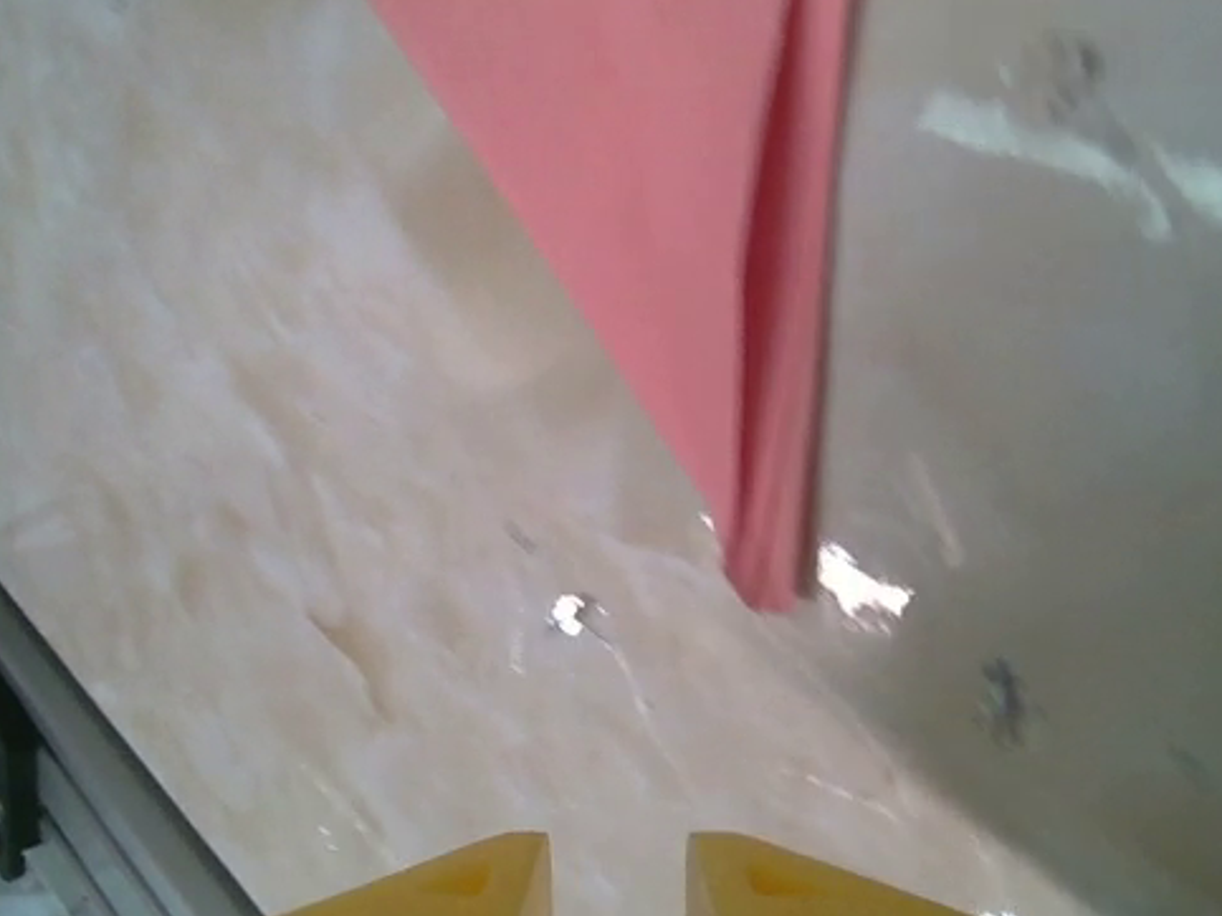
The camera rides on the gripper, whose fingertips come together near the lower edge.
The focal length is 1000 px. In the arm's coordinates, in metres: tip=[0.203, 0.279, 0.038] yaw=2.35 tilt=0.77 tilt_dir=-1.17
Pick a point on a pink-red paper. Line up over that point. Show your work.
Pink-red paper: pixel (628, 46)
Going straight down, the gripper lands at: (786, 773)
Gap right in the image ≈ -0.020 m
Gap up in the image ≈ 0.080 m
Image right, in the arm's axes = (cos(yaw), sin(yaw)) = (cos(2.35), sin(2.35)) = (-0.703, 0.711)
Image up, in the arm's axes = (-sin(yaw), cos(yaw)) = (-0.711, -0.703)
Move = gap right × image right + gap up × image up = -0.020 × (-0.703, 0.711) + 0.080 × (-0.711, -0.703) = (-0.043, -0.070) m
Target = tip + move = (0.203, 0.279) + (-0.043, -0.070) = (0.160, 0.209) m
Length of the move = √((-0.043)² + (-0.070)²) = 0.082 m
Lined up before moving (within 0.02 m)? 0.082 ≥ 0.02, so no
